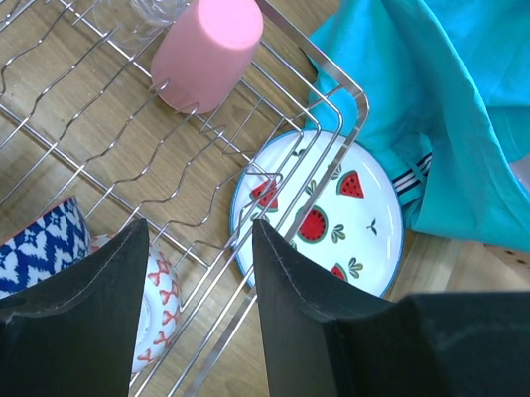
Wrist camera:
Laterally, the teal cloth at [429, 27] lies away from the gripper tips by 6.8 in right.
Along the tool axis, the teal cloth sits beyond the tool tip by 7.8 in.
The Euclidean distance from the gripper fingertips to the pink cup is 7.2 in.
